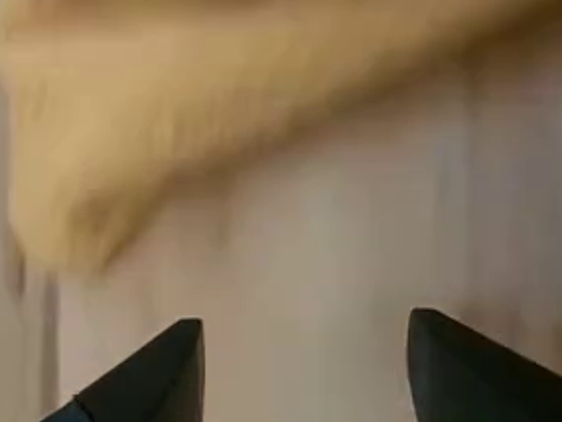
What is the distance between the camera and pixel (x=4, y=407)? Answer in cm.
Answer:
Roughly 20.3 cm
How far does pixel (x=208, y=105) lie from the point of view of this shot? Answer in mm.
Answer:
Roughly 154 mm
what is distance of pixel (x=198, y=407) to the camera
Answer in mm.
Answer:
Roughly 98 mm
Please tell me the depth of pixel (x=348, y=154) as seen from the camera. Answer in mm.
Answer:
Roughly 143 mm
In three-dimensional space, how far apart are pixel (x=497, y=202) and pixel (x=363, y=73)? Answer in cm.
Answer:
Roughly 3.9 cm
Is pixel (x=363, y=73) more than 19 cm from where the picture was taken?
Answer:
No
